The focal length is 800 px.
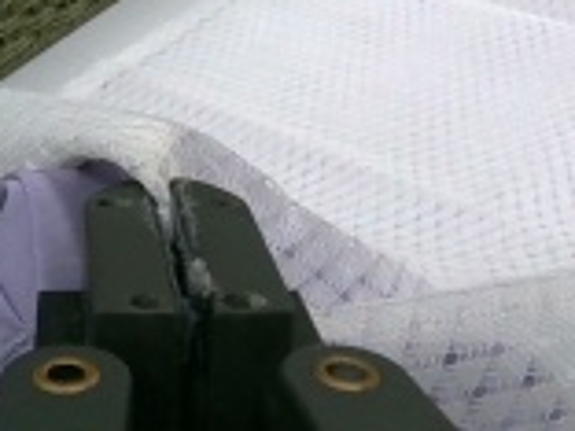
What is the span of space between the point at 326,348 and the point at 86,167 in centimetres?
7.1

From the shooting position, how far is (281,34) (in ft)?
1.221

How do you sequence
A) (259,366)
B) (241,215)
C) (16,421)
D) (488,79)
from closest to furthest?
(16,421)
(259,366)
(241,215)
(488,79)

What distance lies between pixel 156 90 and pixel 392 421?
0.931ft

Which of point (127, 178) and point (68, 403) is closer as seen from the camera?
point (68, 403)

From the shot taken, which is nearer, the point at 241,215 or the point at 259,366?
the point at 259,366

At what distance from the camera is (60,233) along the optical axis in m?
0.120

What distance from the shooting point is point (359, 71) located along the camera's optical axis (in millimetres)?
348

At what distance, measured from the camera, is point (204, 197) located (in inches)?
4.55

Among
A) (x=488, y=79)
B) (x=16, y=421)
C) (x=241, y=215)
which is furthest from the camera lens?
(x=488, y=79)

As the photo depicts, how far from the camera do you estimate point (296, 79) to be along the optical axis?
344 millimetres

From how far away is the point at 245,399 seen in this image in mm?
83

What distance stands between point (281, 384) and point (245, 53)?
0.299 meters

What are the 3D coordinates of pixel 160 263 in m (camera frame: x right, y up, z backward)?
(-0.014, -0.005, -0.090)

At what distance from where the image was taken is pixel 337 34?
14.63 inches

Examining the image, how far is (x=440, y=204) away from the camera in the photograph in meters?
0.285

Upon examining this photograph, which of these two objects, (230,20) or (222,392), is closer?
(222,392)

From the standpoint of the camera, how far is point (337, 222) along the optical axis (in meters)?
0.277

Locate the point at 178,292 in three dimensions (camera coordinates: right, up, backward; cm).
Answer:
(-1.2, -0.9, -8.8)

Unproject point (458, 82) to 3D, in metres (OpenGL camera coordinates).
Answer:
(0.066, 0.053, -0.342)

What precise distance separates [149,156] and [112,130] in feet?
0.052

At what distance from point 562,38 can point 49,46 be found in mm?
224

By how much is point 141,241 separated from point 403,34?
29.6 cm
